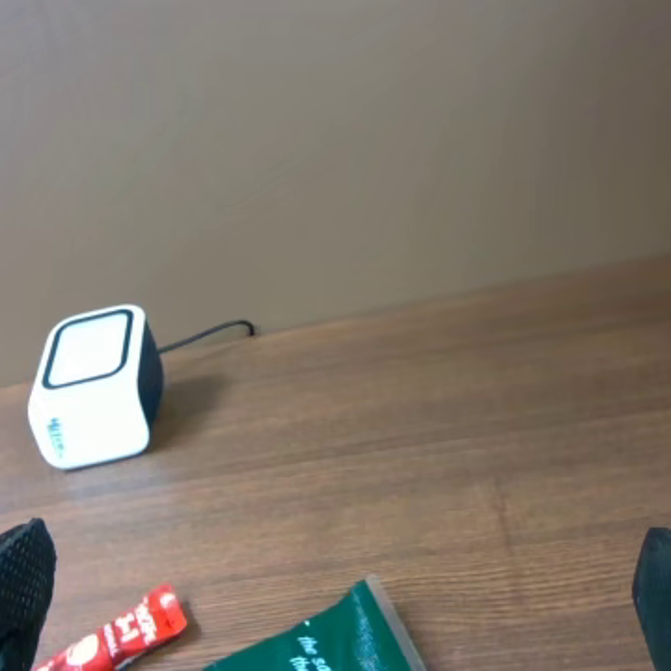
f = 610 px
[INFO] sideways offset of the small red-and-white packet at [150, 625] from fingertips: left: 10.2 cm
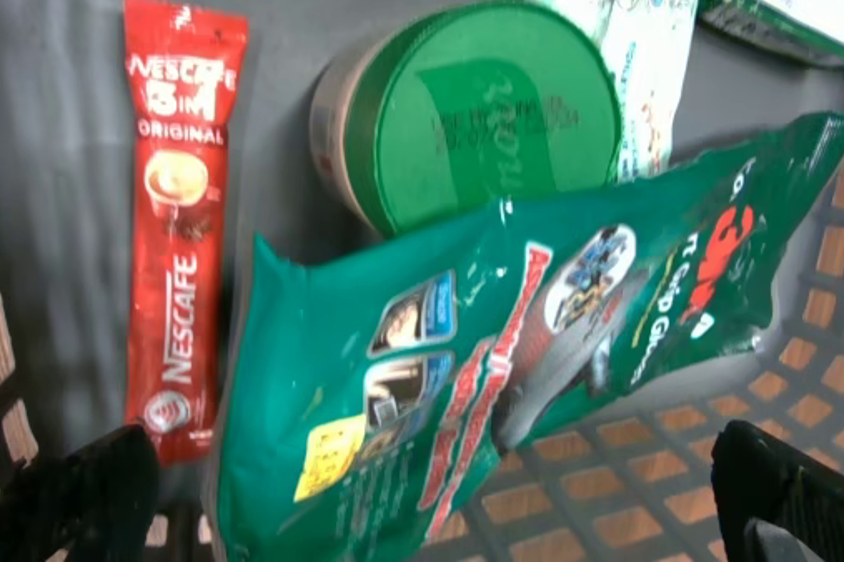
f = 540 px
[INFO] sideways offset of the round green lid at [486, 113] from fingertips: right: 1.2 cm
